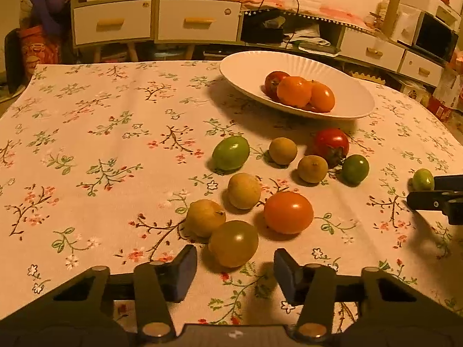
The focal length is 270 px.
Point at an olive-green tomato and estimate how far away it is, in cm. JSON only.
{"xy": [230, 154], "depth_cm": 22.1}
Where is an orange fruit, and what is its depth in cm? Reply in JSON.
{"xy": [293, 90], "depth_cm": 28.9}
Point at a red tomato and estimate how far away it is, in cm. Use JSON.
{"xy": [331, 141], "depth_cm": 24.0}
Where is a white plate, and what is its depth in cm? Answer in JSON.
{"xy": [246, 69], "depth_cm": 35.2}
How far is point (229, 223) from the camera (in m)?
0.16
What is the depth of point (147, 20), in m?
0.94
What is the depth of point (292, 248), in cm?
18.4
